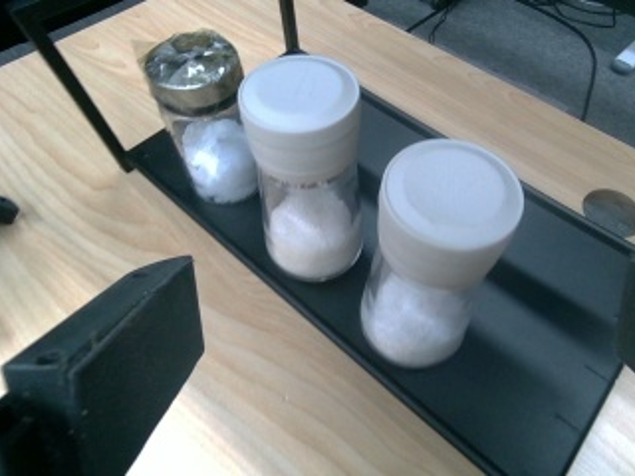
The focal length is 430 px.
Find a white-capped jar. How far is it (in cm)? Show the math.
Pixel: (449, 193)
Opposite edges: (378, 227), (484, 277)
Apparent size = sqrt((484 - 378)^2 + (277 - 227)^2) = 117 px
Physical size ≈ 5.6 cm
Distance = focal length * physical size / apparent size = 430 * 5.6 / 117 = 20.6 cm
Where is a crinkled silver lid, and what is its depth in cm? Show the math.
Pixel: (193, 64)
Opposite edges: (152, 87), (237, 54)
Apparent size = sqrt((237 - 152)^2 + (87 - 54)^2) = 91 px
Physical size ≈ 5.6 cm
Distance = focal length * physical size / apparent size = 430 * 5.6 / 91 = 26.5 cm
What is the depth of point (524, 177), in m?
0.405
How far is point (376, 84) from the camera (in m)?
0.469
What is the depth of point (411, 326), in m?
0.252
